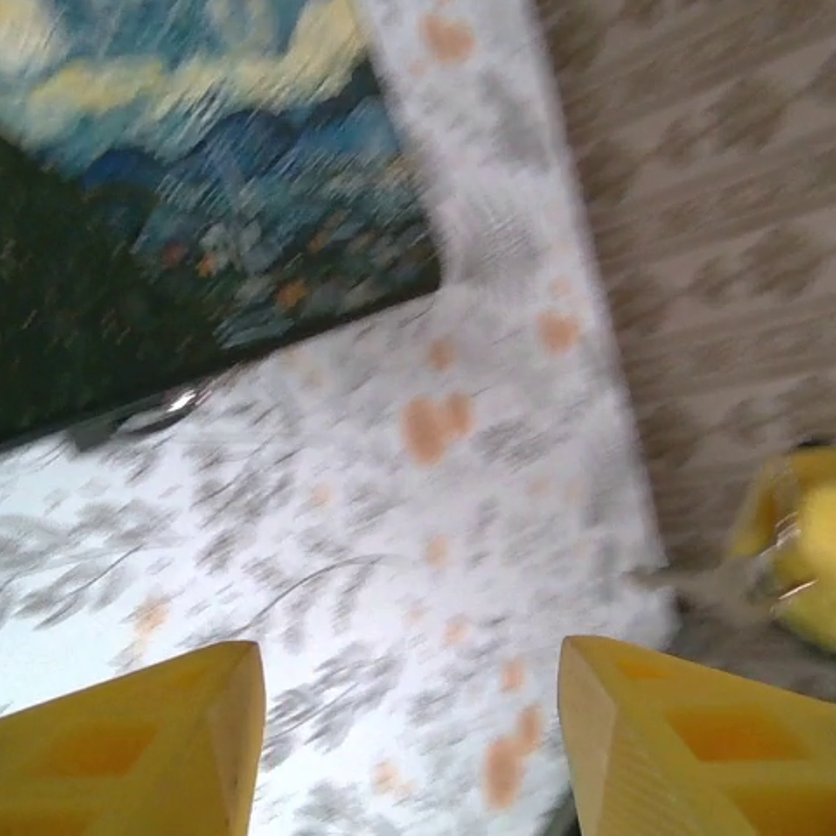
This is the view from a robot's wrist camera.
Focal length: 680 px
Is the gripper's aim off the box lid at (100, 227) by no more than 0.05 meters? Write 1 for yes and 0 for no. 0
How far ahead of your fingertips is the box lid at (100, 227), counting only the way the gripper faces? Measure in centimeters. 8.8 centimeters.
